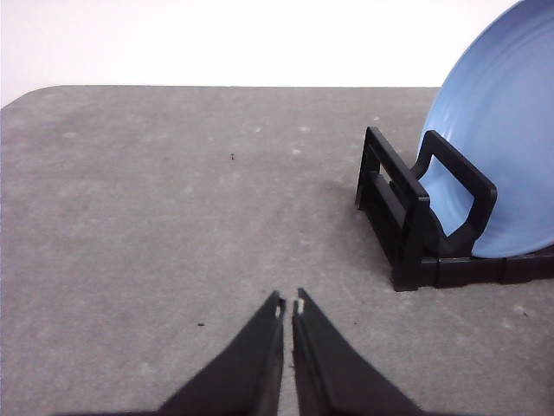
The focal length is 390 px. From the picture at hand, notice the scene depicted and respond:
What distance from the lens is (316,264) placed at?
1.002 feet

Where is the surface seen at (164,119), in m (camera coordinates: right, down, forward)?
(-0.174, -0.123, 0.552)

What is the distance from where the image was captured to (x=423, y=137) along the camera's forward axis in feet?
1.133

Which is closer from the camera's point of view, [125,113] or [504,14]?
[504,14]

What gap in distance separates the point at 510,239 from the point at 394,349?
114mm

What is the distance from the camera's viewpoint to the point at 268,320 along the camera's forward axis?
10.1 cm

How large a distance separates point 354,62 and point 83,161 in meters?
0.464

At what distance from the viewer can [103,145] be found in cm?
47.7

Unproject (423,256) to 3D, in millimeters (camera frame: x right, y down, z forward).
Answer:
(98, 35, 284)

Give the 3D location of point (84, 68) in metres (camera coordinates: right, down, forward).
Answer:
(-0.341, -0.233, 0.662)

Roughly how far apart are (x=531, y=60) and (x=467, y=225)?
0.479ft

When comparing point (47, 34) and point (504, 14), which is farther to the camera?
point (47, 34)

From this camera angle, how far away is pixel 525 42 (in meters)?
0.314

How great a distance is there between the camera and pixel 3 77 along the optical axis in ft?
2.170

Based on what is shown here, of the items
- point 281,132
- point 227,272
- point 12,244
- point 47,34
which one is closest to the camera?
point 227,272

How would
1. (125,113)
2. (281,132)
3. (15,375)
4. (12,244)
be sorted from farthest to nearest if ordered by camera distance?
(125,113) → (281,132) → (12,244) → (15,375)

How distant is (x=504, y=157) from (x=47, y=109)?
1.939 ft

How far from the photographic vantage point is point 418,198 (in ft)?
0.805

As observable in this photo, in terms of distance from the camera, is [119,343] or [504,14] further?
[504,14]

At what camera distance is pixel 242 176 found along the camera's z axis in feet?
1.382

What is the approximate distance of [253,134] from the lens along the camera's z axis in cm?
51.4

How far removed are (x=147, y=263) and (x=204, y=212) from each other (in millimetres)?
77

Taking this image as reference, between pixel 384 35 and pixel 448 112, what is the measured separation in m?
0.354
